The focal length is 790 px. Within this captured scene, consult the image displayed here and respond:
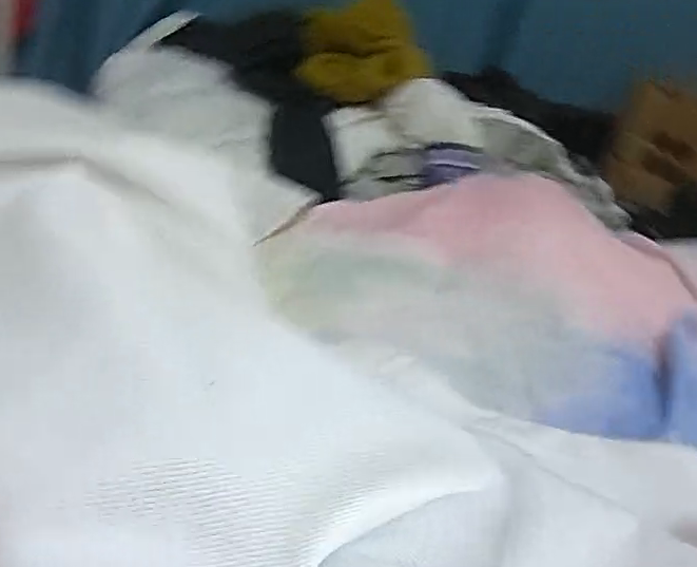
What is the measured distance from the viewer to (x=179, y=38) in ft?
4.93

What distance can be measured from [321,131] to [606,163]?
2.993 feet

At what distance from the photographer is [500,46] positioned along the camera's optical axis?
6.057ft

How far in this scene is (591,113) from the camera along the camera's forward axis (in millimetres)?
1904

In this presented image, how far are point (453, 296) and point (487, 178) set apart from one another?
0.24m

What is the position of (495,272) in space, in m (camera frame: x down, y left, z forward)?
(-0.011, -0.124, 0.669)

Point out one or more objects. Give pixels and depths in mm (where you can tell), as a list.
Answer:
- cardboard box (681, 136): 1735 mm
- white ribbed garment (133, 400)

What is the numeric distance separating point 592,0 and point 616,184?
47.5cm

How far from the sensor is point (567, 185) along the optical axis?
1401 mm

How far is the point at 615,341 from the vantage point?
61.0cm

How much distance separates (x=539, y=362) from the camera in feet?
1.88

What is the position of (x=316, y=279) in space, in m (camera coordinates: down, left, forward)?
(-0.004, 0.025, 0.638)

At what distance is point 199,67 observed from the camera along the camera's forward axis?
1408 mm

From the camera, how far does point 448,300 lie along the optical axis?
63.2cm
